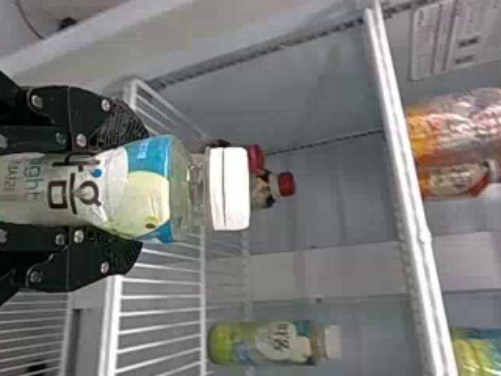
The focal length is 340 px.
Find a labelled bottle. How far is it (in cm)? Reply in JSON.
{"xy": [468, 126], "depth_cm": 29.5}
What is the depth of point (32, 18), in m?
1.098
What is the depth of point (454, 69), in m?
0.441
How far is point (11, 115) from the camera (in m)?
0.118
